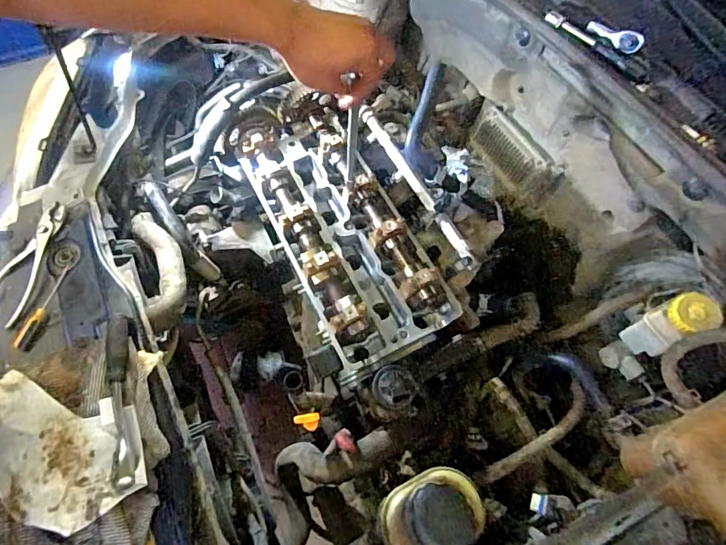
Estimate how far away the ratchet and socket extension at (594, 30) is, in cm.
64.2
